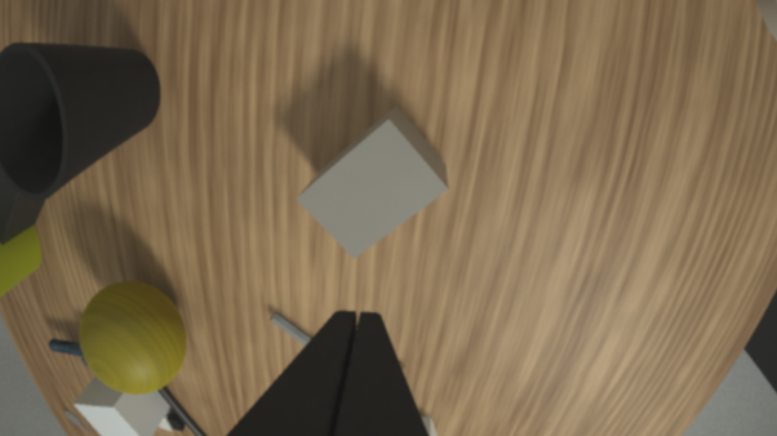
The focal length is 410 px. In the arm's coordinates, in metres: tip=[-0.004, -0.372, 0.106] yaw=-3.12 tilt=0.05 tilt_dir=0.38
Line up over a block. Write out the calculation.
Block: at (376, 183)
Spot straight below the gripper: (392, 192)
Error right in the image: about -0.006 m
Error up in the image: about 0.003 m
Image right, in the arm's axes = (cos(yaw), sin(yaw)) = (cos(-3.12), sin(-3.12)) = (-1.000, -0.022)
Image up, in the arm's axes = (-sin(yaw), cos(yaw)) = (0.022, -1.000)
Move = error right * image right + error up * image up = -0.006 * (-1.000, -0.022) + 0.003 * (0.022, -1.000) = (0.006, -0.003) m
Goal = tip + move = (-0.004, -0.372) + (0.006, -0.003) = (0.002, -0.375) m
Length of the move = sqrt(0.006^2 + (-0.003)^2) = 0.007 m
Lined up before the move (within 0.02 m)? 0.007 < 0.02, so yes
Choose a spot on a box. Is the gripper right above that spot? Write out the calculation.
Box: at (0, 198)
Spot straight below the gripper: (392, 192)
Error right in the image: about -0.257 m
Error up in the image: about -0.011 m
Image right, in the arm's axes = (cos(yaw), sin(yaw)) = (cos(-3.12), sin(-3.12)) = (-1.000, -0.022)
Image up, in the arm's axes = (-sin(yaw), cos(yaw)) = (0.022, -1.000)
Move = error right * image right + error up * image up = -0.257 * (-1.000, -0.022) + (-0.011) * (0.022, -1.000) = (0.257, 0.017) m
Goal = tip + move = (-0.004, -0.372) + (0.257, 0.017) = (0.253, -0.355) m
Length of the move = sqrt(0.257^2 + 0.017^2) = 0.258 m
Lined up (within 0.02 m)? 0.258 >= 0.02, so no
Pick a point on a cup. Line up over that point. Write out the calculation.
Cup: at (88, 103)
Spot straight below the gripper: (392, 192)
Error right in the image: about -0.118 m
Error up in the image: about 0.044 m
Image right, in the arm's axes = (cos(yaw), sin(yaw)) = (cos(-3.12), sin(-3.12)) = (-1.000, -0.022)
Image up, in the arm's axes = (-sin(yaw), cos(yaw)) = (0.022, -1.000)
Move = error right * image right + error up * image up = -0.118 * (-1.000, -0.022) + 0.044 * (0.022, -1.000) = (0.119, -0.041) m
Goal = tip + move = (-0.004, -0.372) + (0.119, -0.041) = (0.115, -0.413) m
Length of the move = sqrt(0.119^2 + (-0.041)^2) = 0.126 m
Lined up before the move (within 0.02 m)? 0.126 >= 0.02, so no
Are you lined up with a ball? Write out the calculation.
Ball: at (133, 337)
Spot straight below the gripper: (392, 192)
Error right in the image: about -0.138 m
Error up in the image: about -0.081 m
Image right, in the arm's axes = (cos(yaw), sin(yaw)) = (cos(-3.12), sin(-3.12)) = (-1.000, -0.022)
Image up, in the arm's axes = (-sin(yaw), cos(yaw)) = (0.022, -1.000)
Move = error right * image right + error up * image up = -0.138 * (-1.000, -0.022) + (-0.081) * (0.022, -1.000) = (0.136, 0.084) m
Goal = tip + move = (-0.004, -0.372) + (0.136, 0.084) = (0.132, -0.288) m
Length of the move = sqrt(0.136^2 + 0.084^2) = 0.160 m
Lined up (within 0.02 m)? 0.160 >= 0.02, so no
